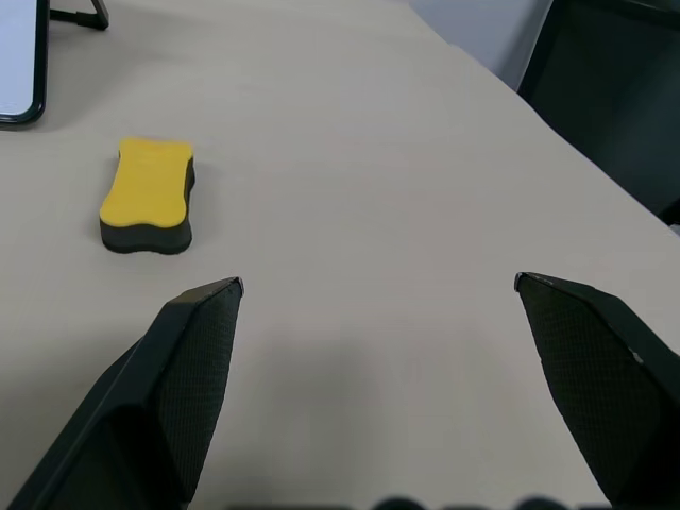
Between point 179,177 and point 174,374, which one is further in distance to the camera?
point 179,177

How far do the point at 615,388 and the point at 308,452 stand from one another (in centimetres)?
9.0

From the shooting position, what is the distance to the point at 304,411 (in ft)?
0.453

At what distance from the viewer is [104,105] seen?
25.3 centimetres

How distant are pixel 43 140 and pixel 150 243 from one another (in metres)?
0.099

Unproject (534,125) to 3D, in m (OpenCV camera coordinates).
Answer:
(0.194, -0.125, 0.404)

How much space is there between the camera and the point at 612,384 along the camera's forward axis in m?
0.069

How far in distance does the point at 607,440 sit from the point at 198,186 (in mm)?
198

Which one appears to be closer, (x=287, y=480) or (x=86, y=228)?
(x=287, y=480)

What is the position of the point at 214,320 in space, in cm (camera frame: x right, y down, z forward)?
(-2.4, 1.3, 8.4)

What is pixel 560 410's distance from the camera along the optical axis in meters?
0.086

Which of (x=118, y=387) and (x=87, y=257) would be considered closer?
(x=118, y=387)

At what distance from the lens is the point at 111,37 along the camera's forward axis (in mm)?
321

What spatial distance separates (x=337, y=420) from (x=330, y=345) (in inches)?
1.14

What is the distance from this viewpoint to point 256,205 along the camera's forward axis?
213mm

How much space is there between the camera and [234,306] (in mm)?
100

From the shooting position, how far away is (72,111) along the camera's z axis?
24.2cm
